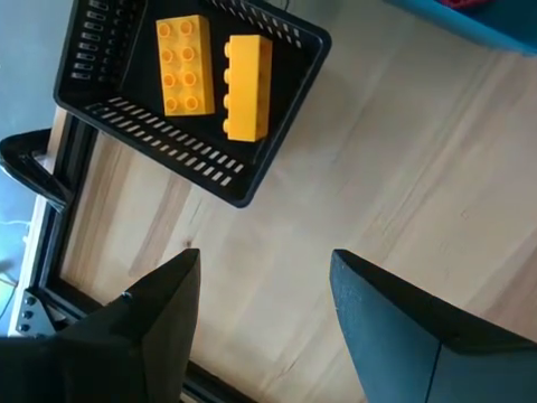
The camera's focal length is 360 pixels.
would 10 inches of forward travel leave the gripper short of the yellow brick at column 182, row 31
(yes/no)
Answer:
no
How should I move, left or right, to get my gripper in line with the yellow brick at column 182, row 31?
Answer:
left
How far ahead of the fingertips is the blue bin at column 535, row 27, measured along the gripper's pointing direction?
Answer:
4.9 inches
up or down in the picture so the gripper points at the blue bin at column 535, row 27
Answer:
up
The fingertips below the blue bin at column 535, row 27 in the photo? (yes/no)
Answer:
yes
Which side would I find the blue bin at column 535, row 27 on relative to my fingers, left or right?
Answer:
right
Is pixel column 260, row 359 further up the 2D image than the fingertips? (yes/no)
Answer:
no
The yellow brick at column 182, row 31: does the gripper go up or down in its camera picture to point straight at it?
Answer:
up
